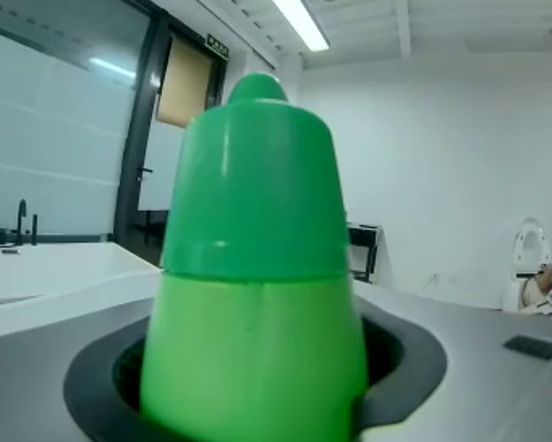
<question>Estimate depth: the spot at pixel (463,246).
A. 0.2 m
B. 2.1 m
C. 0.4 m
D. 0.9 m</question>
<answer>B</answer>
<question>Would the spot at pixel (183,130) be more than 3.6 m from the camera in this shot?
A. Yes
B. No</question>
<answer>B</answer>
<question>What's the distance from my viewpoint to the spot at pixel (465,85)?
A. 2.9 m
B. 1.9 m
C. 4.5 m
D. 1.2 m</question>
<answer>B</answer>
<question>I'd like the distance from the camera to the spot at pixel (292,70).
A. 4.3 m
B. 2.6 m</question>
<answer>B</answer>
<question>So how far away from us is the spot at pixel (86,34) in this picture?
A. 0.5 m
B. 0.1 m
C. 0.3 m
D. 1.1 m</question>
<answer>D</answer>
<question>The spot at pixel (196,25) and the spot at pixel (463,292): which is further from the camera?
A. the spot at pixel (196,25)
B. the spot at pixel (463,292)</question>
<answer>B</answer>
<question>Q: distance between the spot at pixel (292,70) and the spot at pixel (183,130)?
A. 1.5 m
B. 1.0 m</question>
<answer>A</answer>
